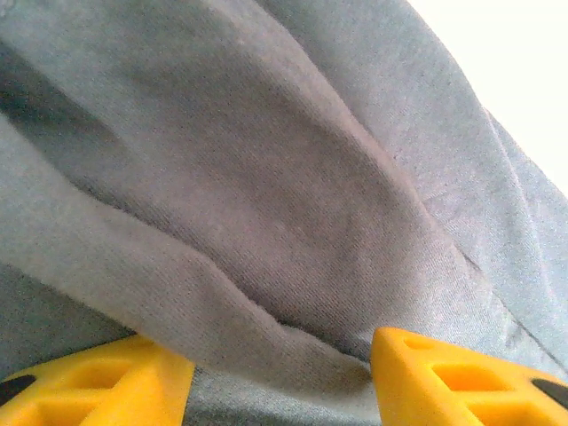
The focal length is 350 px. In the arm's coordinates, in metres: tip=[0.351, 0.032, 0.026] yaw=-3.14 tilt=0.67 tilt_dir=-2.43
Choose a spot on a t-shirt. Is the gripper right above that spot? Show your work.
T-shirt: at (293, 177)
Spot straight below the gripper: (281, 343)
Error right in the image ≈ 0.006 m
Error up in the image ≈ 0.045 m
Image right, in the arm's axes = (cos(yaw), sin(yaw)) = (cos(-3.14), sin(-3.14)) = (-1.000, -0.002)
Image up, in the arm's axes = (-sin(yaw), cos(yaw)) = (0.002, -1.000)
Move = error right · image right + error up · image up = 0.006 · (-1.000, -0.002) + 0.045 · (0.002, -1.000) = (-0.006, -0.045) m
Goal = tip + move = (0.351, 0.032) + (-0.006, -0.045) = (0.345, -0.013) m
Length of the move = √((-0.006)² + (-0.045)²) = 0.045 m
Lined up (within 0.02 m)? 0.045 ≥ 0.02, so no
